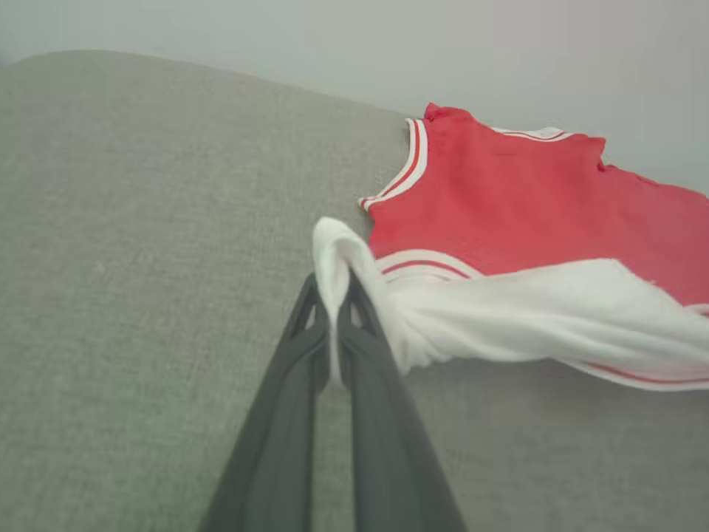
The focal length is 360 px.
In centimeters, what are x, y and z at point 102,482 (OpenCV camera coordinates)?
(-8.6, 7.4, 12.1)

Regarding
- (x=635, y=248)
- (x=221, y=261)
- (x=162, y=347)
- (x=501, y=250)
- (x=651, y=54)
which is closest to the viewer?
(x=162, y=347)

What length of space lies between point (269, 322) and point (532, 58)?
1.653 feet

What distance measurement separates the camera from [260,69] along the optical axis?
503 mm

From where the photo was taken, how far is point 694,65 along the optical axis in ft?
1.474

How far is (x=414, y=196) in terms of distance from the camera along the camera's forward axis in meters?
0.251

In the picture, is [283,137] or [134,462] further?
[283,137]

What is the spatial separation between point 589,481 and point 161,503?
0.560ft

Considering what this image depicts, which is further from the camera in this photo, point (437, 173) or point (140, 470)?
point (437, 173)

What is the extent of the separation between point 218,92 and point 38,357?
254mm

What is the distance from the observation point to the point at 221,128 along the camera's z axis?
0.882 ft

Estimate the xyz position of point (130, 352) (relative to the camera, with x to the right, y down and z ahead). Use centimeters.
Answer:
(-9.3, 3.6, 14.8)

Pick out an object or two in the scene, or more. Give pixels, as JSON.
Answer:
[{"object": "white sleeve", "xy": [566, 318]}]

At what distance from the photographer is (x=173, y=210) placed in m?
0.203

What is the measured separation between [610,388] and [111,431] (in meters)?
0.226

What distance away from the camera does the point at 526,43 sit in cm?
45.1

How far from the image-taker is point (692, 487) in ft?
0.534

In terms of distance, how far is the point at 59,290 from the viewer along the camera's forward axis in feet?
0.522
